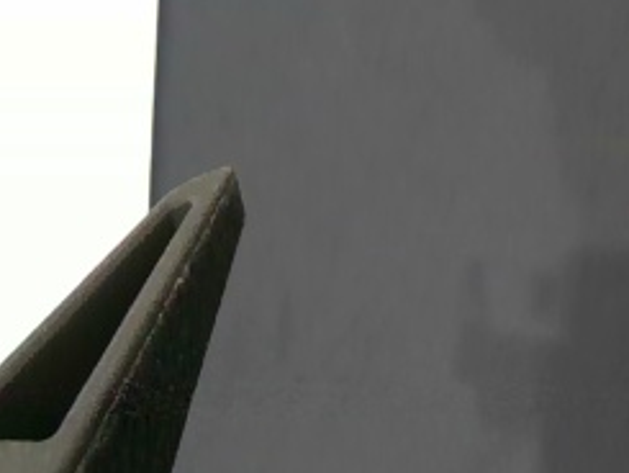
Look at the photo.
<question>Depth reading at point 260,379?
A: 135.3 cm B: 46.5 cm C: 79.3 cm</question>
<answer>B</answer>
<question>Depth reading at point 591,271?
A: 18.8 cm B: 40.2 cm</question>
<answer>B</answer>
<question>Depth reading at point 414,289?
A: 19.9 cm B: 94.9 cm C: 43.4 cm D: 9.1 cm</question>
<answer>C</answer>
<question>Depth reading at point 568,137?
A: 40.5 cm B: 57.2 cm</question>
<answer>A</answer>
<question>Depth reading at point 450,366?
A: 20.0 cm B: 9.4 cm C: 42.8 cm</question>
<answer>C</answer>
